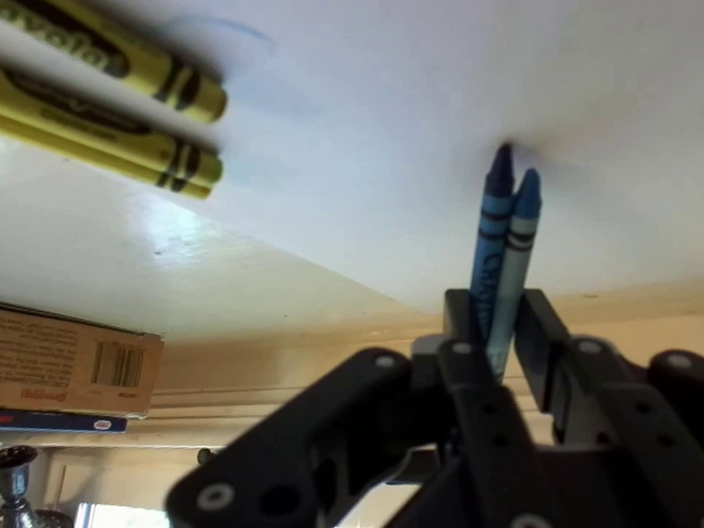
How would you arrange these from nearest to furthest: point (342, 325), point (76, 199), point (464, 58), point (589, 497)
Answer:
point (589, 497) → point (464, 58) → point (76, 199) → point (342, 325)

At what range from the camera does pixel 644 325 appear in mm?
286

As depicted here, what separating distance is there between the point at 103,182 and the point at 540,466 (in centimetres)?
14.0

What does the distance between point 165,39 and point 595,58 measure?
0.081 metres

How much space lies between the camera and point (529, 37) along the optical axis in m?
0.096

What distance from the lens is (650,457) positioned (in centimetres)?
8.0

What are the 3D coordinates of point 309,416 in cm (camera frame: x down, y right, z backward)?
(2.8, -0.8, -10.1)

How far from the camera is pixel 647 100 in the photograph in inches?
4.36

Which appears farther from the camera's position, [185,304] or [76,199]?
[185,304]

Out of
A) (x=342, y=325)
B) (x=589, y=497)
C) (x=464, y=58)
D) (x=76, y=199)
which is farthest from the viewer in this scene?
(x=342, y=325)

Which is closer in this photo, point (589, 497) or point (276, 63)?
point (589, 497)

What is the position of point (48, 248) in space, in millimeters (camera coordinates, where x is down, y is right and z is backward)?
(-6, -117, -219)

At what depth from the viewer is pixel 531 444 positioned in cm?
8.5

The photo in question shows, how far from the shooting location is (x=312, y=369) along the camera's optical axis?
0.393m

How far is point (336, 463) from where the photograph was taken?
0.100 m

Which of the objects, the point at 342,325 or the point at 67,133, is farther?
the point at 342,325

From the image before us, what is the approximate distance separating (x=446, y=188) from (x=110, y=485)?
53.1 centimetres

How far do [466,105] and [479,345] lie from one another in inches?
2.18

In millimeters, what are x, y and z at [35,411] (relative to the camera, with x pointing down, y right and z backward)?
(81, -173, -311)

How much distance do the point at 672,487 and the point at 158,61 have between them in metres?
0.109

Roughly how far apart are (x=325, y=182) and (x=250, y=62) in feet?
0.166

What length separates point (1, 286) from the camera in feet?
0.893

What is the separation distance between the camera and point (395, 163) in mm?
141
